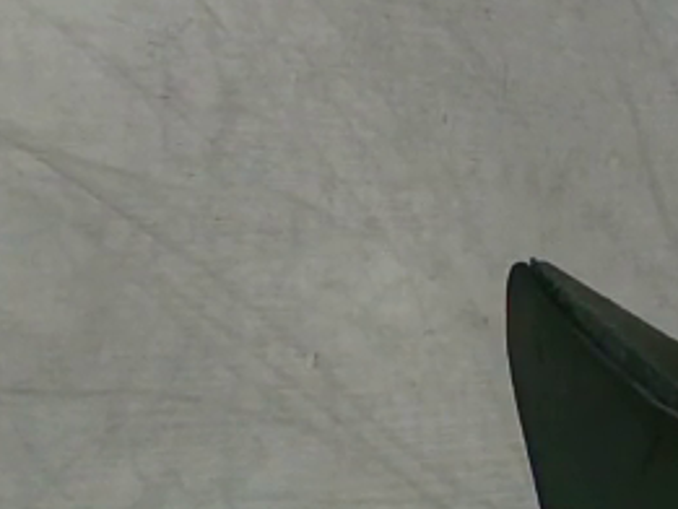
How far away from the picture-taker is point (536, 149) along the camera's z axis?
0.399 meters

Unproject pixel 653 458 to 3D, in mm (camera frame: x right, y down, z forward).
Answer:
(29, 18, 97)

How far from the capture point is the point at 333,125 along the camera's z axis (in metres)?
0.354

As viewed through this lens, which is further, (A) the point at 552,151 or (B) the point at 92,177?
(A) the point at 552,151

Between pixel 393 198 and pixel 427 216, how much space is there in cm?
1.5

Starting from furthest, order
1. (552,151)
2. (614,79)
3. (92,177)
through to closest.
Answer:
(614,79) → (552,151) → (92,177)

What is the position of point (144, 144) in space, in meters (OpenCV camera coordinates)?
(-0.061, -0.035, 0.316)

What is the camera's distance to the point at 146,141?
1.040ft

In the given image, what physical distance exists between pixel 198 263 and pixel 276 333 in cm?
3.4

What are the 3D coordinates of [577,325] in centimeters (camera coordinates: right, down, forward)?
(2.7, 0.8, 12.0)

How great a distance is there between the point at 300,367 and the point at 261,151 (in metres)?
0.071

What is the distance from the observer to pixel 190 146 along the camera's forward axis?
12.79 inches

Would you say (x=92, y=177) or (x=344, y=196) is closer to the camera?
(x=92, y=177)

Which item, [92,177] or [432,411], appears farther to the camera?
[432,411]

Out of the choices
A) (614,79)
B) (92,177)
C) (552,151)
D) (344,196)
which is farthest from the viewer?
(614,79)

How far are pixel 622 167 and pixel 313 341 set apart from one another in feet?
0.535

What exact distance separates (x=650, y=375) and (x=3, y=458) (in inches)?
8.60

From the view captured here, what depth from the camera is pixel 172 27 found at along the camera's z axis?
0.329m

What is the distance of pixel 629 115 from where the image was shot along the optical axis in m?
0.429

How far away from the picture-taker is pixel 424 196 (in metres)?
0.367

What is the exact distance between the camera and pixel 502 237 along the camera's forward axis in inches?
15.04

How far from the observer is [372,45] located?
369 millimetres

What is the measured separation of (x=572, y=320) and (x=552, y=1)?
324 millimetres
